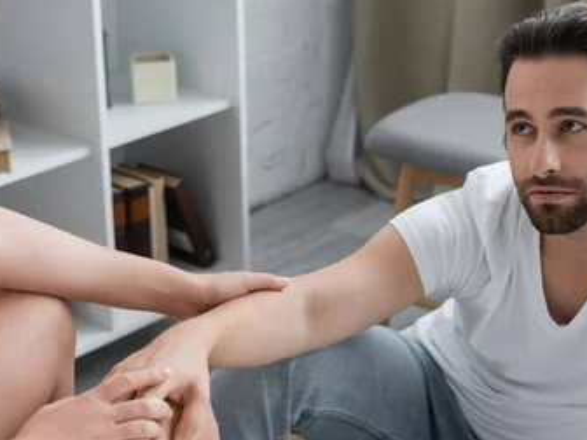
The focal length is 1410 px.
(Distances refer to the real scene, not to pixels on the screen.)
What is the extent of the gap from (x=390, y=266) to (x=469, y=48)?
57.6 inches

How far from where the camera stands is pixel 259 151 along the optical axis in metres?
3.27

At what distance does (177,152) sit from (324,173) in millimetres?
787

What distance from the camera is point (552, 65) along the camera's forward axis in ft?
5.36

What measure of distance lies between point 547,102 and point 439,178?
84cm

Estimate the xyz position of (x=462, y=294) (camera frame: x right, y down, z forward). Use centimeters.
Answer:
(21, 9, 177)

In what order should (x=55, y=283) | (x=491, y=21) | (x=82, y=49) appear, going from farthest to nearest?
(x=491, y=21), (x=82, y=49), (x=55, y=283)

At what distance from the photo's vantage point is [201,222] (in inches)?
109

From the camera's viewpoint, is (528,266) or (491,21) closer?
(528,266)

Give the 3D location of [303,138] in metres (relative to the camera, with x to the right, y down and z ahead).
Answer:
(0.02, -0.19, 3.38)

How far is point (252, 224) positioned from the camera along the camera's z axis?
3203 millimetres

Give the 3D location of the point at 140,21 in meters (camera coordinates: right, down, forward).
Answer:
(-0.30, -0.38, 2.72)

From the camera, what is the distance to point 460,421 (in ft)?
6.01

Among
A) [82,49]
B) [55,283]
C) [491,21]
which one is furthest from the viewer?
[491,21]

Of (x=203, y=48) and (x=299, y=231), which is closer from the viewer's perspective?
(x=203, y=48)

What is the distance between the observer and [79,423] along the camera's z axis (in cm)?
137

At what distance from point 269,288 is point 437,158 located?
0.81 meters

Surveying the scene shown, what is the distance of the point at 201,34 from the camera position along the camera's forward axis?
2.61 m

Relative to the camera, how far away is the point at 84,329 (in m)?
2.47

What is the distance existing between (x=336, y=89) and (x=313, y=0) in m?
0.25

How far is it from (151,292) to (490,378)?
44 cm

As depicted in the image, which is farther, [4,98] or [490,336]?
[4,98]

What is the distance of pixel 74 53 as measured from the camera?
7.62 feet
